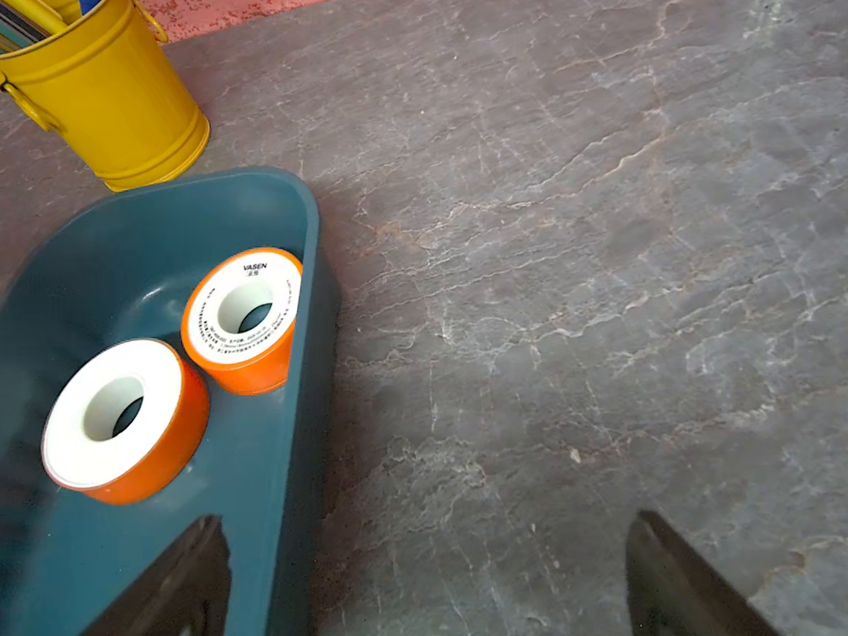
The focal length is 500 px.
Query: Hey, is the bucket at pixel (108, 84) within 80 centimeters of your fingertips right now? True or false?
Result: true
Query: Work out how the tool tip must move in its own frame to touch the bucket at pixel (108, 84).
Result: left by 20.5 centimeters, up by 3.7 centimeters, forward by 27.5 centimeters
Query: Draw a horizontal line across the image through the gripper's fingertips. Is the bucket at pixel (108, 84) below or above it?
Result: above
